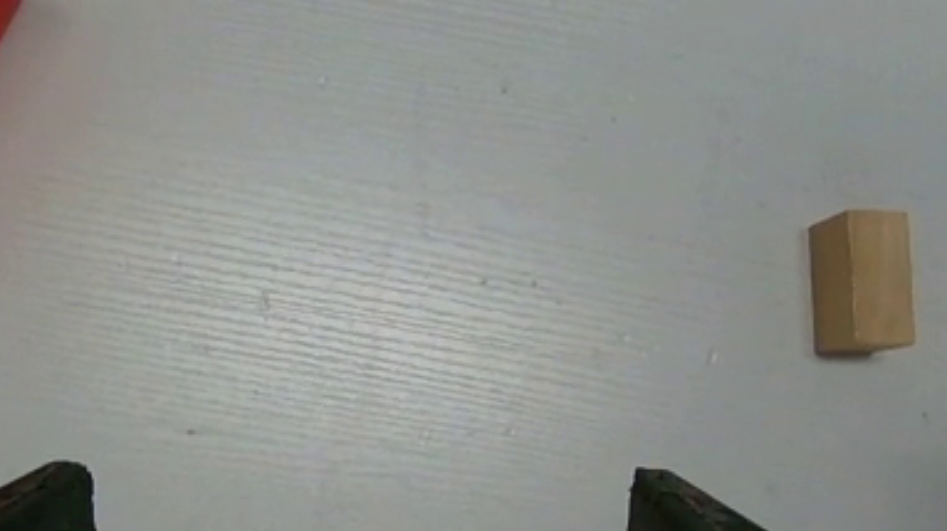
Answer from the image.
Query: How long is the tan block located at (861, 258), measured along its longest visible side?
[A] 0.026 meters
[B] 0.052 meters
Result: B
